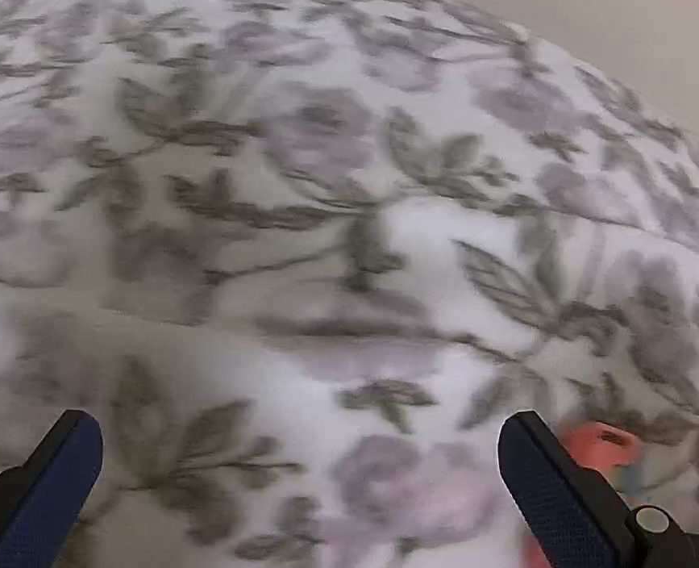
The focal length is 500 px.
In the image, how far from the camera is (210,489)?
0.553ft

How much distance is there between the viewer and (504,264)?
0.754 ft

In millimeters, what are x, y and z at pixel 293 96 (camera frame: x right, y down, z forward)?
(-30, -105, 262)

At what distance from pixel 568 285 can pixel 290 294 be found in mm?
136

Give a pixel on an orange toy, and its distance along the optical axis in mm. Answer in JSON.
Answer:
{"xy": [601, 448], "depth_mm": 177}

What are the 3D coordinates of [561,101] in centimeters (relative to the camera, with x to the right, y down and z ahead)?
(14.4, -12.0, 29.5)

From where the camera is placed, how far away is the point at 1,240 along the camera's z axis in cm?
19.9

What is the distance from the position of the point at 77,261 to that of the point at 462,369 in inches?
6.94

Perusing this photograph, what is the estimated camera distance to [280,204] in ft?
0.750

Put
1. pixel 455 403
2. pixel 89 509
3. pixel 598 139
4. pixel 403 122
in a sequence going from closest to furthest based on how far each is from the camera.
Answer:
pixel 89 509
pixel 455 403
pixel 403 122
pixel 598 139

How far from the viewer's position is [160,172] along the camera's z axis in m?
0.228

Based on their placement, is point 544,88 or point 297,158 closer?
point 297,158

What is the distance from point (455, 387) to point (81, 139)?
0.226 meters

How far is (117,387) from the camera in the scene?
178 millimetres

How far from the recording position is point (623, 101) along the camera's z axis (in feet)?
1.014

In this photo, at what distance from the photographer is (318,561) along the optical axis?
0.163 meters

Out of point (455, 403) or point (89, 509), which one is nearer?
point (89, 509)

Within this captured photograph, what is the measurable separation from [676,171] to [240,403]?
316 millimetres
